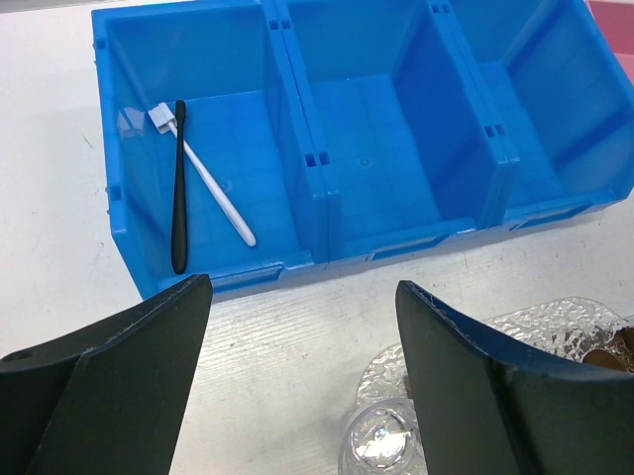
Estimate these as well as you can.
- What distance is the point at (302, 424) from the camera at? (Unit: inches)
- approx. 13.2 in
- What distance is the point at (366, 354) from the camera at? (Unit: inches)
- approx. 14.2 in
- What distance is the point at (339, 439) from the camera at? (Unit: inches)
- approx. 13.2 in
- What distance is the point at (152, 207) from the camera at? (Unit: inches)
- approx. 13.6 in
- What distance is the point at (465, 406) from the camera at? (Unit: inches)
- approx. 3.2 in
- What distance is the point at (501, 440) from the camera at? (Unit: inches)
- approx. 2.6 in
